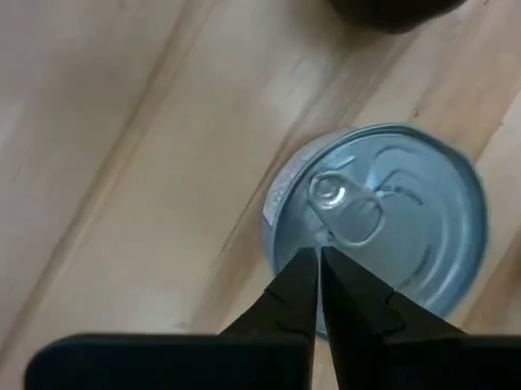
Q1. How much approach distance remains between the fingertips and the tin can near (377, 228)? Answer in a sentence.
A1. Depth-wise, along the approach, the tin can near (377, 228) lies in front of the fingers by 2.2 centimetres.

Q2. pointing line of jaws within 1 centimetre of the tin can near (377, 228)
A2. no

